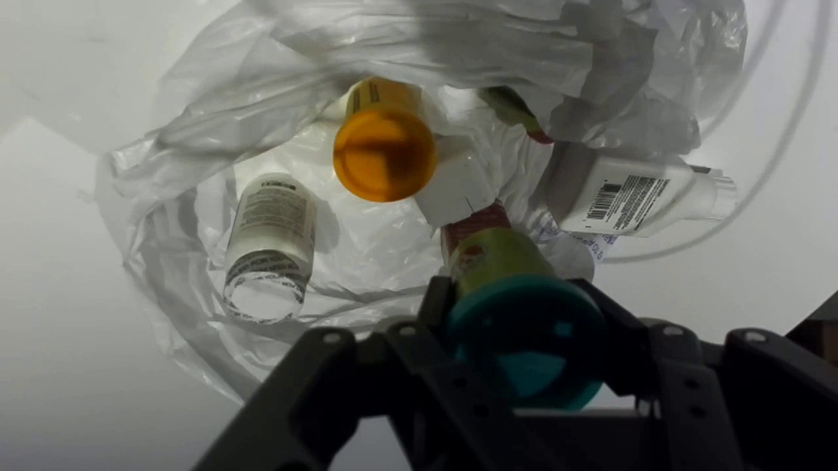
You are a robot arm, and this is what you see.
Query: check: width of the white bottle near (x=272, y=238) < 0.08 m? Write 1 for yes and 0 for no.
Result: 1
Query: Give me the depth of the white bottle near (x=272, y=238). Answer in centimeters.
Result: 24.7
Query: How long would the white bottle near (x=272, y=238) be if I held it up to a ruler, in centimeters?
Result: 8.9
